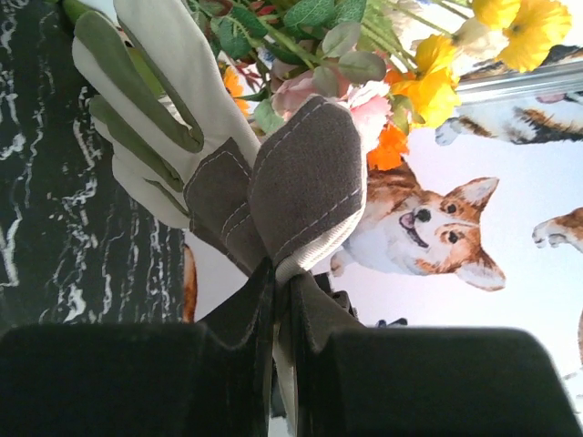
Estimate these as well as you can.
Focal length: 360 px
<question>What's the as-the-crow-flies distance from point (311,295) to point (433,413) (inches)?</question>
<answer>2.8 in</answer>
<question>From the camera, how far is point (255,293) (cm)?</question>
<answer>10.2 cm</answer>
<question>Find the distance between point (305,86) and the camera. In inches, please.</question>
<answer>10.8 in</answer>
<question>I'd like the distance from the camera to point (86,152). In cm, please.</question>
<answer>47.0 cm</answer>
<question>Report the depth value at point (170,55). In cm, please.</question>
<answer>15.3 cm</answer>
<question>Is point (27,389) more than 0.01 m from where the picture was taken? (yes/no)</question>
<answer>yes</answer>
